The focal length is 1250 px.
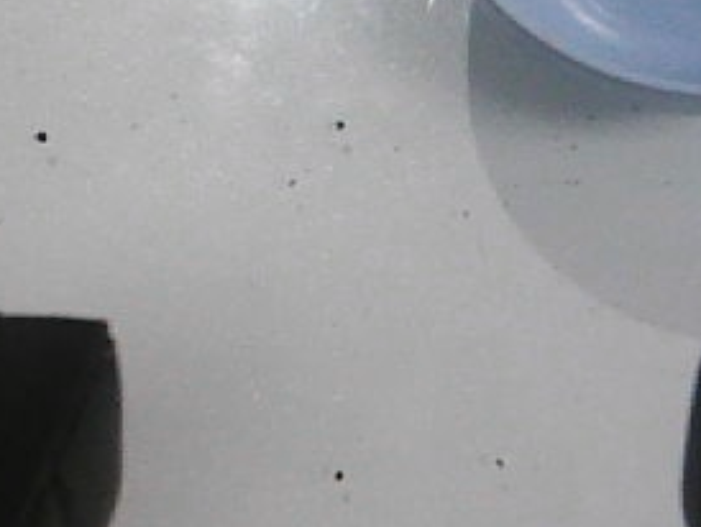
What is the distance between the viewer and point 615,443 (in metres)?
0.301

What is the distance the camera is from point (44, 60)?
339 mm

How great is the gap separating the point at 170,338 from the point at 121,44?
8.2 cm

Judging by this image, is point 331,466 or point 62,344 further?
point 331,466

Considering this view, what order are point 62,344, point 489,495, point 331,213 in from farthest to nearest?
point 331,213 → point 489,495 → point 62,344

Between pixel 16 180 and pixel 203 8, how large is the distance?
67 millimetres

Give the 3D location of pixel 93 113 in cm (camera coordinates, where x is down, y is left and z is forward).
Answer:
(-4.0, 6.8, 33.3)

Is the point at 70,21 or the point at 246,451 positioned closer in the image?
the point at 246,451

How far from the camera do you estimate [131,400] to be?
312mm

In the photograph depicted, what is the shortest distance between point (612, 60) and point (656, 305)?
0.067 m

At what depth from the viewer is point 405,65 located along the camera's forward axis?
1.084ft

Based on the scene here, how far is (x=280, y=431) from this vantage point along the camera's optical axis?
1.010 ft

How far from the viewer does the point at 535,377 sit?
12.05 inches

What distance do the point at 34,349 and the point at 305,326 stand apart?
0.206 m

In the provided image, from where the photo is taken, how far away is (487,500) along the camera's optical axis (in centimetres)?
30.0

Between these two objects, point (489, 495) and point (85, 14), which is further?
point (85, 14)

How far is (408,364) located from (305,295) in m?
0.031

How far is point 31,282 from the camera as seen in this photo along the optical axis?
0.322 meters

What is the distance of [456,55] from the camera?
33.0 centimetres

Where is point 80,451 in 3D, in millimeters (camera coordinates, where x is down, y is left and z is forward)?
(14, 21, 102)

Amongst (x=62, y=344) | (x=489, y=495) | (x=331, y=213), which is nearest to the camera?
(x=62, y=344)

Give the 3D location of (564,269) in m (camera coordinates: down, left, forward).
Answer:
(0.002, -0.053, 0.312)

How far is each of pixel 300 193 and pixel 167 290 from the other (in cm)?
4.1
